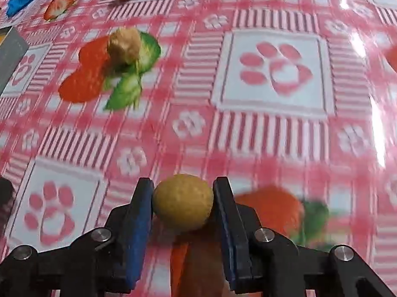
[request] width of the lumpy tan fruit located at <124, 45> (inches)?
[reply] 1.0
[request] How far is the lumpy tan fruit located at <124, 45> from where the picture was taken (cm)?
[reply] 17.7
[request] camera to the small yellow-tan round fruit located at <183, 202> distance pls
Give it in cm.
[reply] 10.3
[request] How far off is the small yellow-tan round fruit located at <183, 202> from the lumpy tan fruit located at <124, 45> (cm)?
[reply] 12.0
